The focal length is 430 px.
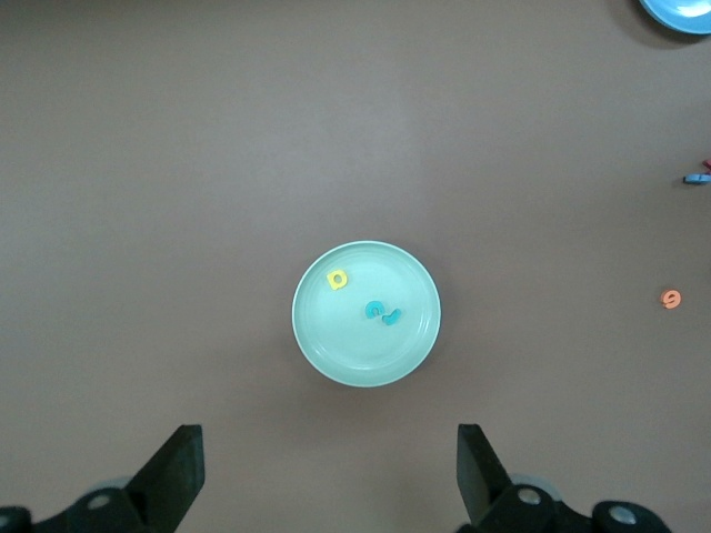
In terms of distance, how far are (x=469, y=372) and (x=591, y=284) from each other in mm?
214

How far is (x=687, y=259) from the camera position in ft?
2.006

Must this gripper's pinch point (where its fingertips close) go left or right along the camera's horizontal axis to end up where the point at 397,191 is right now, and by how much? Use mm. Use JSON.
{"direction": "right", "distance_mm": 62}

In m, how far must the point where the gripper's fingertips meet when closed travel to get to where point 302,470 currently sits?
0.512

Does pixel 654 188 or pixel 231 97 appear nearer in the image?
pixel 231 97

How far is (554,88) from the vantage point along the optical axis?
575 mm

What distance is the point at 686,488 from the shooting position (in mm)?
653

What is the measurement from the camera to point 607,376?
2.053ft

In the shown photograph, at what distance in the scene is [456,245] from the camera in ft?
1.945

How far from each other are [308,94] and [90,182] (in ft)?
1.008

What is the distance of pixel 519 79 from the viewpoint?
571mm

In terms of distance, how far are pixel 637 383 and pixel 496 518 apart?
662 millimetres

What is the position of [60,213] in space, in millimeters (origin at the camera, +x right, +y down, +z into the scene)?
(-392, -76, 561)

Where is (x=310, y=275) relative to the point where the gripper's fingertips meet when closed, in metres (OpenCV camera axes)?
(-0.053, -0.056, 0.404)

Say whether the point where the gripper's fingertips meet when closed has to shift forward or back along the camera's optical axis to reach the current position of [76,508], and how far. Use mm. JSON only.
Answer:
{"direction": "back", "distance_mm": 62}

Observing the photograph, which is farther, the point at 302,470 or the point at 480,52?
the point at 302,470

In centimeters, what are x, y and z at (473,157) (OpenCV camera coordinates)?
(15.5, -15.4, 58.0)

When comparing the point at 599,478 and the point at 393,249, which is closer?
the point at 393,249

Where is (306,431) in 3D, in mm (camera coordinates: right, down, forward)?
(-75, 228, 612)

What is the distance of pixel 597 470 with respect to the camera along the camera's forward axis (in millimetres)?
642

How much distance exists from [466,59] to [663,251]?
38.9 cm

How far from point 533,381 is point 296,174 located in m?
0.446

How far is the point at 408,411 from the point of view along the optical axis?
616 millimetres

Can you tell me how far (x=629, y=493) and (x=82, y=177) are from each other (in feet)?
2.968

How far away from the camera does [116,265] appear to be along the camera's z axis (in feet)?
1.878
